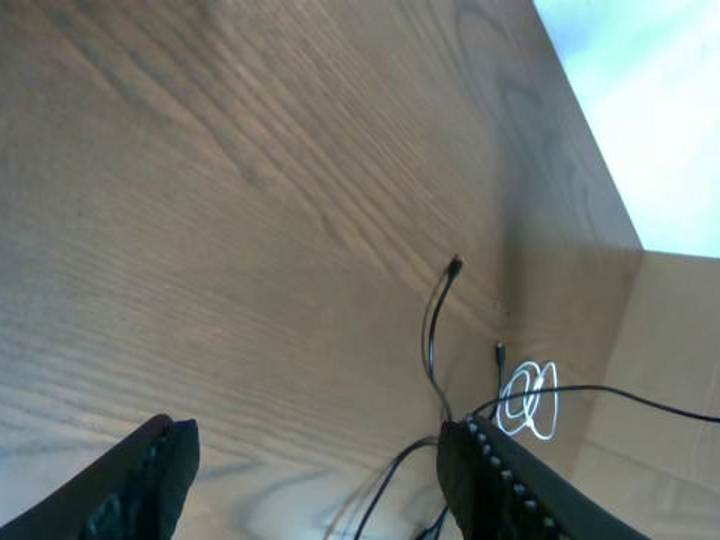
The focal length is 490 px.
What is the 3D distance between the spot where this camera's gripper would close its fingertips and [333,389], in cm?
32.8

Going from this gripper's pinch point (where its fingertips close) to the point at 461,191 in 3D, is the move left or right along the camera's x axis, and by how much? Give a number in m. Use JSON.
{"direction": "right", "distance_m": 0.111}

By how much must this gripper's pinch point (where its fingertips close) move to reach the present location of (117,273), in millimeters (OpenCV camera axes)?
(-128, -32, 169)

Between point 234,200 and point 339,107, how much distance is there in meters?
0.12

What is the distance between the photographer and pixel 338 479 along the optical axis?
44.2 centimetres

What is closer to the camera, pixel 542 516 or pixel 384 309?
pixel 542 516

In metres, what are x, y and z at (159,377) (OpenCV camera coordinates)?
(-0.125, 0.067, 0.294)

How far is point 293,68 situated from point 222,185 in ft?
0.32

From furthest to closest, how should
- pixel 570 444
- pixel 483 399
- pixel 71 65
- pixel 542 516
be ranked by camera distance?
pixel 570 444 > pixel 483 399 > pixel 71 65 > pixel 542 516

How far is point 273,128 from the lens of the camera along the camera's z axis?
1.068 feet

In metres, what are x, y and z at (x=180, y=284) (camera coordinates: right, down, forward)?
(-0.111, 0.009, 0.294)

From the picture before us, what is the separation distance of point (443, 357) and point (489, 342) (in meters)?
0.10

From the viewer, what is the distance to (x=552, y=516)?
0.204 ft

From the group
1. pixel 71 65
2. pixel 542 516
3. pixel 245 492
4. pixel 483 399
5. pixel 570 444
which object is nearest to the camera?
pixel 542 516

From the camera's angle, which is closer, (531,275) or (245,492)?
(245,492)

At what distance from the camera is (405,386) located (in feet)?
1.62

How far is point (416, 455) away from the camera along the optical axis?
20.98 inches

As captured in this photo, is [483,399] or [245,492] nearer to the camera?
[245,492]

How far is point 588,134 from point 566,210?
118 millimetres

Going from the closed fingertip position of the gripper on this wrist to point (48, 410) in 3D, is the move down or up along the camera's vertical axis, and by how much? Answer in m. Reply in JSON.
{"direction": "down", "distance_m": 0.042}

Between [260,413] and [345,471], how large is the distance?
0.13 meters

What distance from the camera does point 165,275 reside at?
0.938ft

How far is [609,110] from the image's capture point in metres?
0.68

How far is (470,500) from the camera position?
0.09 m

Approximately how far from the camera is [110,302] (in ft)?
0.86

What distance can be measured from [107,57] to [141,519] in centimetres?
24.4

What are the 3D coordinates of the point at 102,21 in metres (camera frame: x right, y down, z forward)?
(-0.131, -0.127, 0.237)
